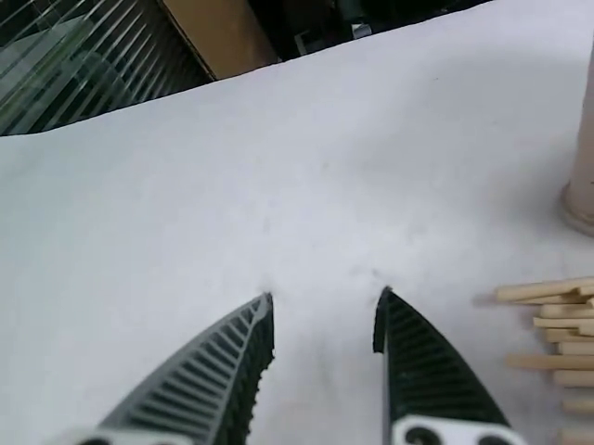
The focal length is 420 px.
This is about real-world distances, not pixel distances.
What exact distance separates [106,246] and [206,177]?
0.093 metres

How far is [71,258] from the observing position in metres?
0.333

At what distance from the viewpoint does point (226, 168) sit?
1.070ft

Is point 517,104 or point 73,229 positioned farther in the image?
point 73,229

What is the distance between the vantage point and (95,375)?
250 millimetres

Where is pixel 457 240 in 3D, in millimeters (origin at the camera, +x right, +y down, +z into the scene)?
(81, 9, 211)

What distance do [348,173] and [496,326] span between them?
13.0cm

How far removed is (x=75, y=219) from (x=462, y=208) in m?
0.317

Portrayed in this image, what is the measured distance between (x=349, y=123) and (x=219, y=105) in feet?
0.477

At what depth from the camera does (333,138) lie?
0.299 meters

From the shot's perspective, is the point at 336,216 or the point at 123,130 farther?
the point at 123,130

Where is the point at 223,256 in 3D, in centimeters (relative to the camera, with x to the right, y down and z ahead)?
(-4.7, 2.1, 26.9)

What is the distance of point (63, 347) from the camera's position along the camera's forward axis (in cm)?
27.5

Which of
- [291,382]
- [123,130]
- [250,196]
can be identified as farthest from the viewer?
[123,130]

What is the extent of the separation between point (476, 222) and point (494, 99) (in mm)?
95

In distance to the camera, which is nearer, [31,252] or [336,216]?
[336,216]

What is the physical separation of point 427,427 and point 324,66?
0.338 meters

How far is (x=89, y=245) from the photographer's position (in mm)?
334

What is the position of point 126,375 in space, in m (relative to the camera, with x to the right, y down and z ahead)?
(-0.097, 0.087, 0.241)

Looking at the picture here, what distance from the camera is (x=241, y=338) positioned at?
0.111m

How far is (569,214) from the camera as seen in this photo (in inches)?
7.66

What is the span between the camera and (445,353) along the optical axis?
94 mm

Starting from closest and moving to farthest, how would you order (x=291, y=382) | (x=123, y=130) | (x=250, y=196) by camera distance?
(x=291, y=382), (x=250, y=196), (x=123, y=130)
